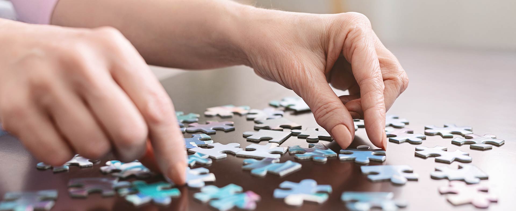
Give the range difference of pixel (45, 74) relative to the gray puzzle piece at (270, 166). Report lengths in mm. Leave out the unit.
-47
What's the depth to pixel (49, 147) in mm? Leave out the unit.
233
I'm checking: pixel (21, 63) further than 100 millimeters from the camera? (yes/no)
yes
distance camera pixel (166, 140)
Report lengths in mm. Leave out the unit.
237
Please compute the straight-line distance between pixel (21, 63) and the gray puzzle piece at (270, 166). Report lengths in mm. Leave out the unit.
109
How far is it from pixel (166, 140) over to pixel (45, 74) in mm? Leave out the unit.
50
